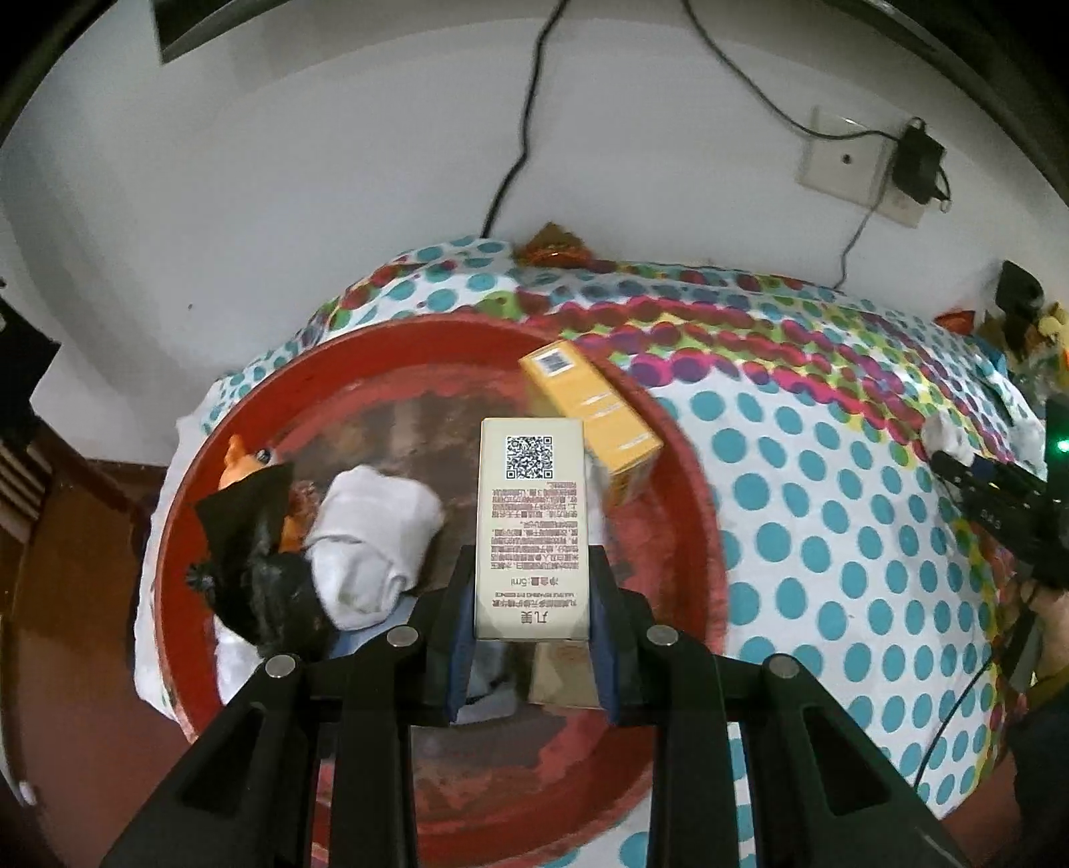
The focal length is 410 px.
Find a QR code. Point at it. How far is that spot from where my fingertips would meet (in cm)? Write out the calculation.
Where the fingertips would meet: pixel (531, 560), depth ≈ 13.1 cm
QR code: pixel (529, 457), depth ≈ 11.1 cm
Ahead = object depth - fingertip depth = 11.1 - 13.1 = -2.0 cm
Right of the fingertips ≈ -0.1 cm
Down from the fingertips ≈ -3.4 cm
Total distance = sqrt(ahead^2 + right^2 + down^2) = sqrt((-2.0)^2 + (-0.1)^2 + (-3.4)^2) = 3.9 cm
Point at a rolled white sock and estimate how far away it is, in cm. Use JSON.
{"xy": [375, 541], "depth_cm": 17.4}
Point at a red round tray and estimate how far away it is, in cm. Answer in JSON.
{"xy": [702, 535], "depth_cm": 18.0}
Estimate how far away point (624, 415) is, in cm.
19.7
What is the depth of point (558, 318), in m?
0.310
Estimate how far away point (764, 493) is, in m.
0.226
